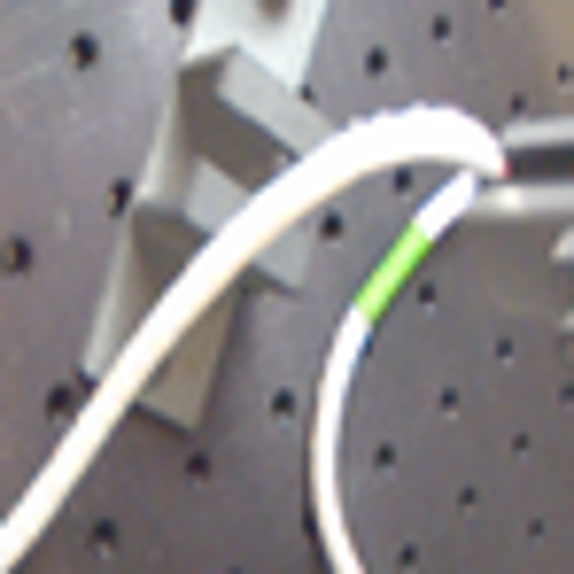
[request] So how far is the point near (244,104) from the spot at pixel (321,438)?
[reply] 69 millimetres
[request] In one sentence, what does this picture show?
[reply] It shows two white cables, one thick and one thin, over a dark perforated surface with a grey blocky part on it.
[request] how far is it the spot at pixel (539,352) to the spot at pixel (360,236)
[reply] 75 millimetres
[request] Depth estimate for the point near (244,104), please.
[reply] 150 millimetres
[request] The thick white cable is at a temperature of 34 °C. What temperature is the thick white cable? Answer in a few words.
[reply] 34 °C
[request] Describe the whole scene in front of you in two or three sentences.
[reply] A thick white cable arches across a dark grey surface dotted with regularly spaced holes, and a thinner white cable with a green band curves down beside it. Behind the thick cable is a pale grey, blocky part with raised pieces. At the right edge, part of a light grey object can be seen near where the cables meet.
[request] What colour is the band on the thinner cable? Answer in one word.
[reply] Green
